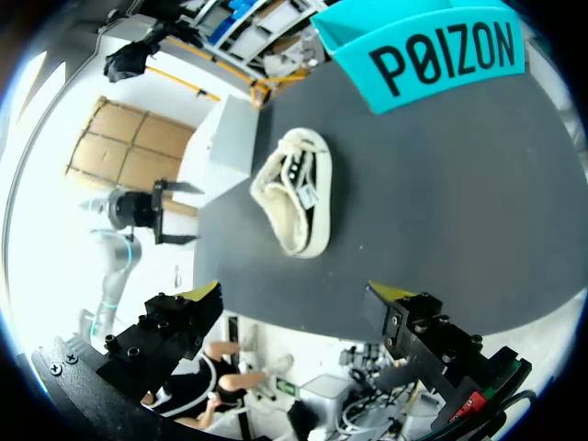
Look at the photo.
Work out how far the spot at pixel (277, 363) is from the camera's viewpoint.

Its depth is about 1119 millimetres.

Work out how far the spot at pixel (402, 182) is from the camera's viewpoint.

Its depth is about 253 millimetres.

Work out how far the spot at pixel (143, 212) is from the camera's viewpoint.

Its depth is about 279 millimetres.

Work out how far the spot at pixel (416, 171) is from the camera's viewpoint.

Its depth is about 240 millimetres.

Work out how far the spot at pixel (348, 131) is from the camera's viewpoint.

Its depth is about 340 millimetres.

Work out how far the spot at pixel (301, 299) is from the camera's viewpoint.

Its depth is about 334 millimetres.

